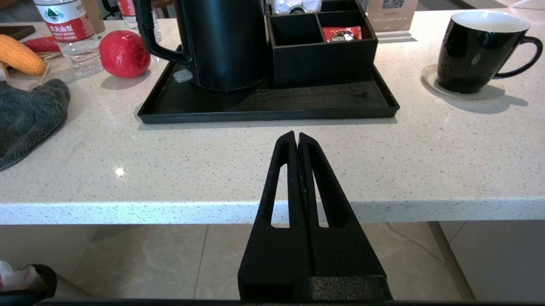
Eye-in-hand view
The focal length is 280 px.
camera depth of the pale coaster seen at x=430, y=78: 45.2 centimetres
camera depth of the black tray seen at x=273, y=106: 41.0 centimetres
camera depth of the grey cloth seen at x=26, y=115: 37.5 centimetres
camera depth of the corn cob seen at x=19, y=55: 48.7 centimetres
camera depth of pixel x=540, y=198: 27.9 centimetres
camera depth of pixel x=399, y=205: 28.7 centimetres
